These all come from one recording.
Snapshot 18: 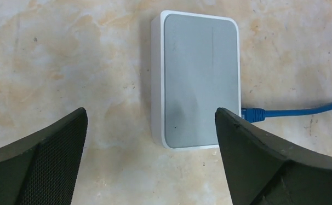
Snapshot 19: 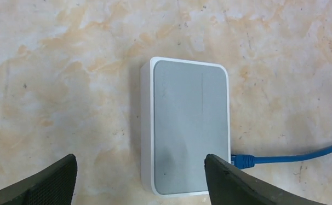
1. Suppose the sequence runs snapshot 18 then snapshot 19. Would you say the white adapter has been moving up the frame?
no
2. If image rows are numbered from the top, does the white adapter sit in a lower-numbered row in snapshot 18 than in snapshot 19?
yes
